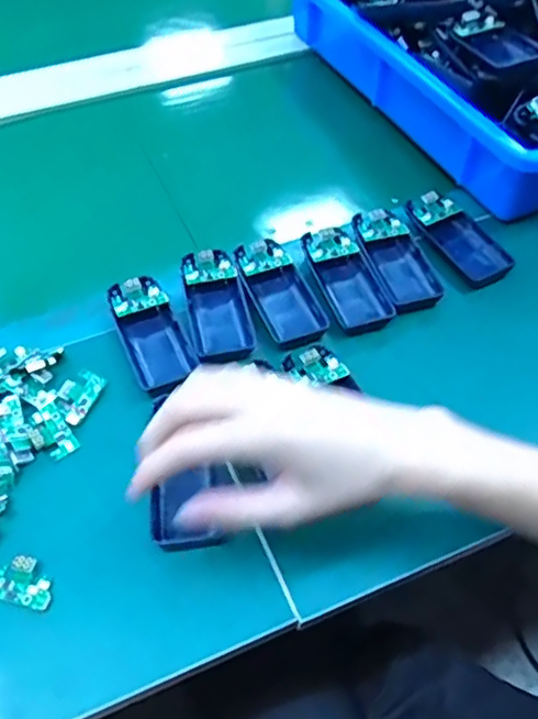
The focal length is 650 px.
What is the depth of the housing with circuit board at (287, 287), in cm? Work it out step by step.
Endpoints: (251, 242), (307, 343)
Physical span ~ 8.9 cm
Span in the image = sqrt((307 - 251)**2 + (343 - 242)**2) = 115 px
Depth = focal length * physical span / span in the image = 650 * 8.9 / 115 = 50.3 cm
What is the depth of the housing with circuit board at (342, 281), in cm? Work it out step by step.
Endpoints: (317, 230), (373, 330)
Physical span ~ 9.0 cm
Span in the image = sqrt((373 - 317)**2 + (330 - 230)**2) = 115 px
Depth = focal length * physical span / span in the image = 650 * 9.0 / 115 = 50.9 cm
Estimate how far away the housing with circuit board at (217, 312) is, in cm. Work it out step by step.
Endpoints: (201, 250), (229, 361)
Physical span ~ 8.8 cm
Span in the image = sqrt((229 - 201)**2 + (361 - 250)**2) = 114 px
Depth = focal length * physical span / span in the image = 650 * 8.8 / 114 = 50.2 cm
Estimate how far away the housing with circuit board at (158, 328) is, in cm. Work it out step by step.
Endpoints: (126, 280), (175, 385)
Physical span ~ 8.6 cm
Span in the image = sqrt((175 - 126)**2 + (385 - 280)**2) = 116 px
Depth = focal length * physical span / span in the image = 650 * 8.6 / 116 = 48.2 cm
